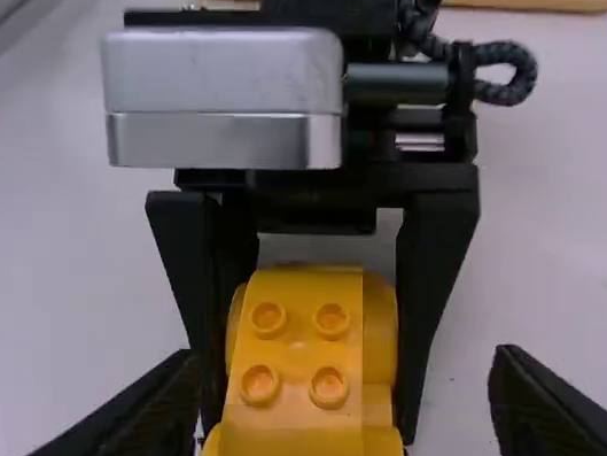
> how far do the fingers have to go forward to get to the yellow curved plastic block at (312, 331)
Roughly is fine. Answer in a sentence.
Counting only the direction the gripper points, the yellow curved plastic block at (312, 331) is ahead of the jaw tips by 0.02 m.
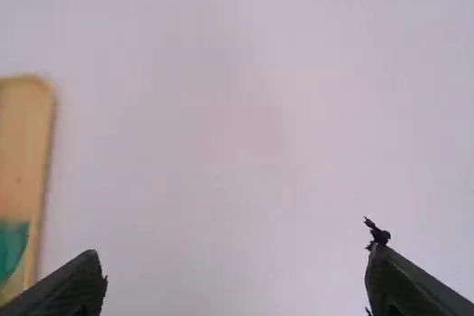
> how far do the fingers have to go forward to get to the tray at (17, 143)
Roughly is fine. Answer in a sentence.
Counting only the direction the gripper points, the tray at (17, 143) is ahead of the jaw tips by 0.19 m.
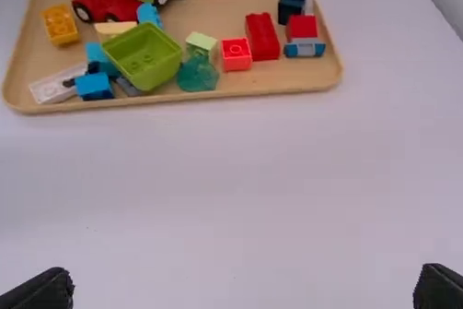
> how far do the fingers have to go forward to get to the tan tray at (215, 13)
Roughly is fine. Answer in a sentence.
Counting only the direction the gripper points, the tan tray at (215, 13) is ahead of the jaw tips by 0.44 m.
